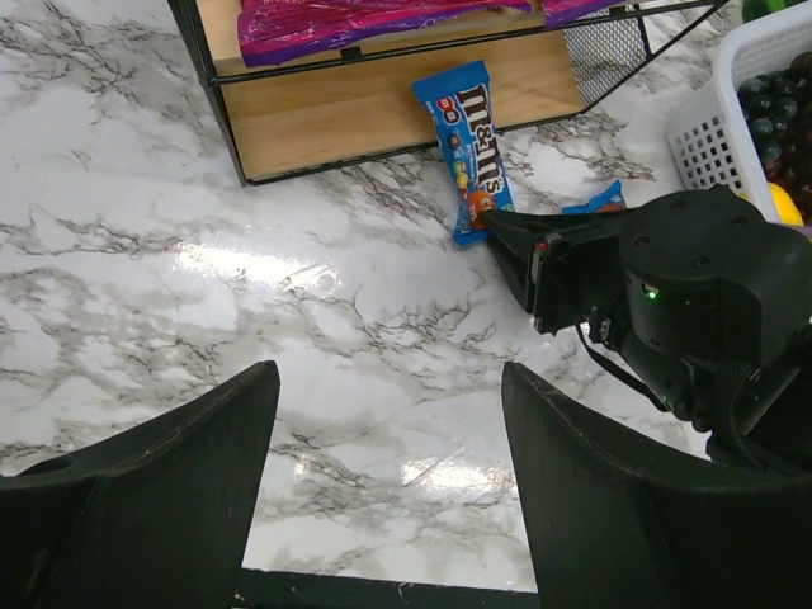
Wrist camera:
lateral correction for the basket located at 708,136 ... Right.
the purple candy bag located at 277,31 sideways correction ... Left by 1.9 inches.
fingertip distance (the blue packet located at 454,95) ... 11.4 inches.
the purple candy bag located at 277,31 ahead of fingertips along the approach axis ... 5.4 inches.
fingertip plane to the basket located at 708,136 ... 10.9 inches.
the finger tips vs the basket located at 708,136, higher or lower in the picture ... Lower.
